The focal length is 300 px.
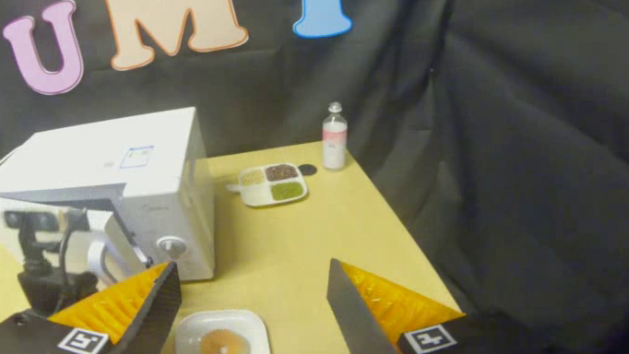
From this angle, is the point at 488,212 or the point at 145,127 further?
the point at 488,212

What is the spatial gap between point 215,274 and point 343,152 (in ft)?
1.45

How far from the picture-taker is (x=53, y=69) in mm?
517

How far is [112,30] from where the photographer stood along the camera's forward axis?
20.27 inches

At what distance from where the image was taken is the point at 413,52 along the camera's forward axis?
754mm

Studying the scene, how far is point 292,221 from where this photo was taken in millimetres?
622

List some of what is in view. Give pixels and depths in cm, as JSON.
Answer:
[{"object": "white plate", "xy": [254, 336], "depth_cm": 39.2}, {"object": "wooden table", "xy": [300, 248], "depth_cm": 56.0}]

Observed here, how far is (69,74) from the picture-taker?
0.54 meters

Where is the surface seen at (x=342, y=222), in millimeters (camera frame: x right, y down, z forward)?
(61, 109, 616)

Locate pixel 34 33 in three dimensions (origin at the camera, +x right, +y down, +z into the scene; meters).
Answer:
(-0.744, -0.430, 0.427)

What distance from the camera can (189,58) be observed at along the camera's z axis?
0.63 meters

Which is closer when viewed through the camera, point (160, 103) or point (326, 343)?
point (326, 343)

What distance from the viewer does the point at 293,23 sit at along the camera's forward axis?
64.0 cm

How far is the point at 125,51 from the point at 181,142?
0.41 metres

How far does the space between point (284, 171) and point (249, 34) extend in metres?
0.40

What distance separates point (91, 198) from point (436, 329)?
444mm

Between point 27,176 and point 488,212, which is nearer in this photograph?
point 27,176

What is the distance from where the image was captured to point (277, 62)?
69.9 cm
